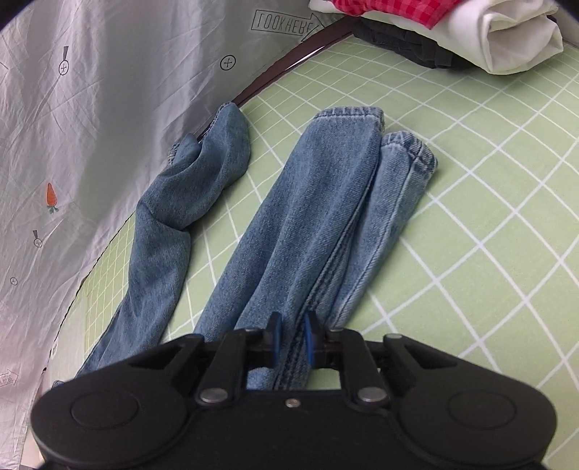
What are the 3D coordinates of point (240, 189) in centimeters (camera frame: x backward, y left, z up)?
(-29.6, 6.2, 7.0)

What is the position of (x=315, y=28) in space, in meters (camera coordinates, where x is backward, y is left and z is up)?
(-0.351, -0.036, 0.389)

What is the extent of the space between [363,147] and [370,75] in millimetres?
181

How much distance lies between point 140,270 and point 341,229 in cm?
23.3

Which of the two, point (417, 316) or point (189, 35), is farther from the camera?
point (189, 35)

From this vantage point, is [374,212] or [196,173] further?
[196,173]

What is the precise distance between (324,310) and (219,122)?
31.9 centimetres

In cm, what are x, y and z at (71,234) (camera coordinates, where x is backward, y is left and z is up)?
(-45.4, 50.4, 3.8)

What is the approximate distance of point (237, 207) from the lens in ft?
0.92

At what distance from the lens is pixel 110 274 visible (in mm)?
414

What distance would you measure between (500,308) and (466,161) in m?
0.11

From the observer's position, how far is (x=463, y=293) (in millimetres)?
136

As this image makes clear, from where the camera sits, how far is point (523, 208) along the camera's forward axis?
13.1cm

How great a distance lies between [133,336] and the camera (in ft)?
0.90

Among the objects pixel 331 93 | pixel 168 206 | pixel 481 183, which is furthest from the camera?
pixel 331 93

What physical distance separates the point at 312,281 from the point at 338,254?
0.076ft

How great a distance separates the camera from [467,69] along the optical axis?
0.664 feet

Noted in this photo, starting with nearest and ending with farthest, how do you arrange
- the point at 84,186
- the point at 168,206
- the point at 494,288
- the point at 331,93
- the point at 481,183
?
the point at 494,288, the point at 481,183, the point at 168,206, the point at 331,93, the point at 84,186

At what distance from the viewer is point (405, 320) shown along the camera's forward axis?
0.15 m

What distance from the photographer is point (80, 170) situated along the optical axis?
374mm

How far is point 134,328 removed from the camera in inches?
10.96

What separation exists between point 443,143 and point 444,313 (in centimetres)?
13.9

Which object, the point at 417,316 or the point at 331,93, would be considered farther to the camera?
the point at 331,93
